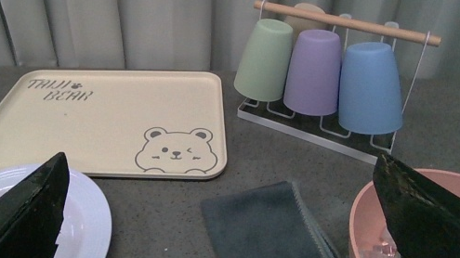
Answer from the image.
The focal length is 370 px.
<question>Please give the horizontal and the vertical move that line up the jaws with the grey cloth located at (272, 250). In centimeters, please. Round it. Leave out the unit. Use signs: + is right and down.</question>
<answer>[9, 29]</answer>
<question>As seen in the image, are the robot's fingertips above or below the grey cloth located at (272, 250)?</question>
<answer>above</answer>
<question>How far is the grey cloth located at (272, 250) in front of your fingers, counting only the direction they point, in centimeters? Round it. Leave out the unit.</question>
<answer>17</answer>
